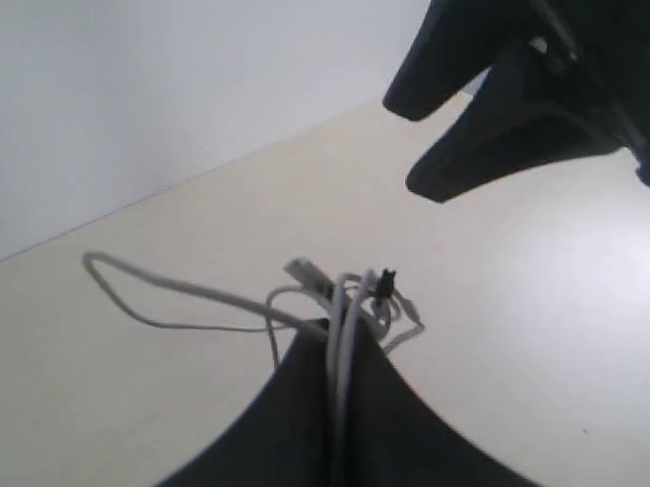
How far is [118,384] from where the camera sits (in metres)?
0.453

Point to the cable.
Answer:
[351,315]

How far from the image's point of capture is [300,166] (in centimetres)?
74.5

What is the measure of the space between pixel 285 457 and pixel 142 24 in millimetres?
578

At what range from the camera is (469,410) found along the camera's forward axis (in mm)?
448

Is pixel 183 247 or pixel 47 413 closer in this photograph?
pixel 47 413

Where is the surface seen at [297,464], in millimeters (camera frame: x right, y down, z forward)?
(-3, 27, 66)

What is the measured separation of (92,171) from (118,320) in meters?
0.185

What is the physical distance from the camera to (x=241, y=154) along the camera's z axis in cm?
74.7

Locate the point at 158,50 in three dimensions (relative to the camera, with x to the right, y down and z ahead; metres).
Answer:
(-0.187, -0.217, 0.574)

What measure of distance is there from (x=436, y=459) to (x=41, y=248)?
2.016 ft

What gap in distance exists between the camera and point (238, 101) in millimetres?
694

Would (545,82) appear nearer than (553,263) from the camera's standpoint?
Yes

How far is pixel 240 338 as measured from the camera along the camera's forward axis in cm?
49.7

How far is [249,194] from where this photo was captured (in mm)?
683

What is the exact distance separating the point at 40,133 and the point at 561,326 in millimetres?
561

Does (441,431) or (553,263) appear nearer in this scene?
(441,431)

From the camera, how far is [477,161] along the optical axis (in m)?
0.175
